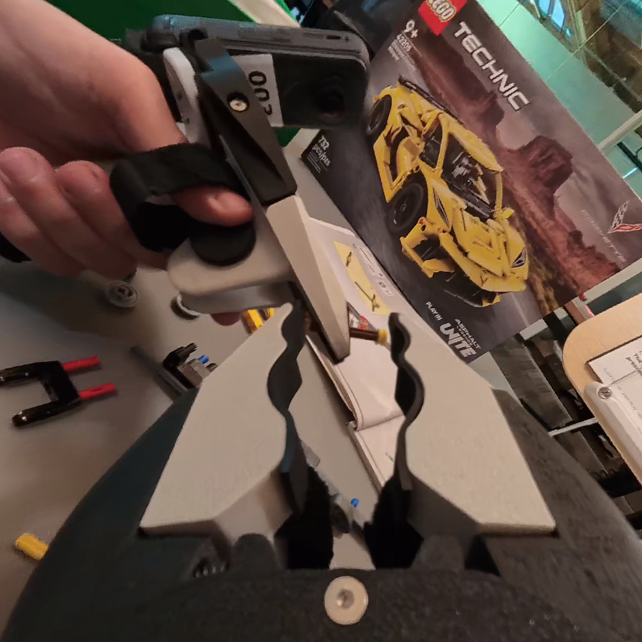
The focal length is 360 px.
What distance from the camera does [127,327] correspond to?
218 mm

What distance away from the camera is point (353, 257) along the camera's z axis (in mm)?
469

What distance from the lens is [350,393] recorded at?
283 millimetres

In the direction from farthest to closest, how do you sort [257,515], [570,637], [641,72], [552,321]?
1. [641,72]
2. [552,321]
3. [257,515]
4. [570,637]

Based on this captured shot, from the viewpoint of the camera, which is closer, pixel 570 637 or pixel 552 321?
pixel 570 637

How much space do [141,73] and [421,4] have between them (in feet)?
1.410

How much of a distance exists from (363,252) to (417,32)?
0.253 m

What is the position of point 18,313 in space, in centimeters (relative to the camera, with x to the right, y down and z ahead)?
(-14.3, -0.2, 18.8)

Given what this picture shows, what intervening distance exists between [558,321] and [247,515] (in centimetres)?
185.2

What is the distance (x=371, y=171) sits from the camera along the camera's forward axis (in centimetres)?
49.8

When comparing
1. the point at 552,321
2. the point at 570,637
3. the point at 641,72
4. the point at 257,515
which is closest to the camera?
the point at 570,637

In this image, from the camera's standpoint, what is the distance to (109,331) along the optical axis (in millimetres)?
210

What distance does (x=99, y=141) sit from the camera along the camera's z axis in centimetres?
16.6

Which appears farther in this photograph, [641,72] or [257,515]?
[641,72]

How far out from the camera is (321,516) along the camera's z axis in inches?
8.23

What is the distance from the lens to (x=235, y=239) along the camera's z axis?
0.490 ft

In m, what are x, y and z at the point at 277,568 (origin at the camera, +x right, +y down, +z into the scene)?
(-0.007, 0.039, 0.054)

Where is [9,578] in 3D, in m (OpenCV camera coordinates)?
(-0.108, 0.091, 0.129)

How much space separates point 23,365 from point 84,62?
12.2 centimetres

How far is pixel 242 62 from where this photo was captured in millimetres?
198

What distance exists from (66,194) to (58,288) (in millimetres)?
75

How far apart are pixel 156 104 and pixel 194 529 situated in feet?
0.499
